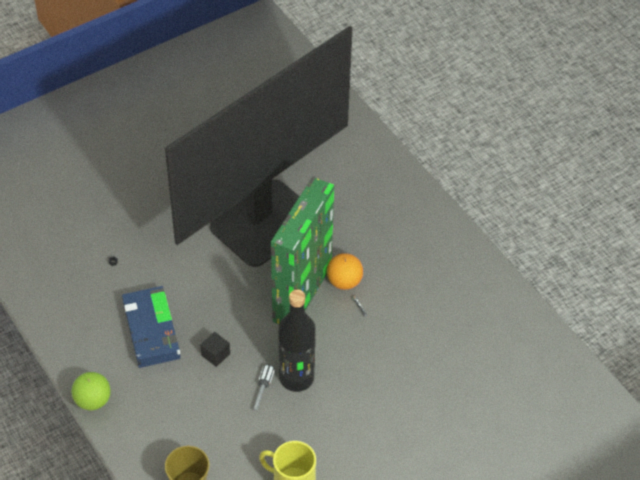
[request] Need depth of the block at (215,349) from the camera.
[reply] 10.0 ft
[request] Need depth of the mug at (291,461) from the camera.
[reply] 9.5 ft
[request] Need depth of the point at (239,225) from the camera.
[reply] 10.8 ft
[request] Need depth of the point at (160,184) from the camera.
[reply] 11.1 ft
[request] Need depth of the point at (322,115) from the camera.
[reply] 10.5 ft
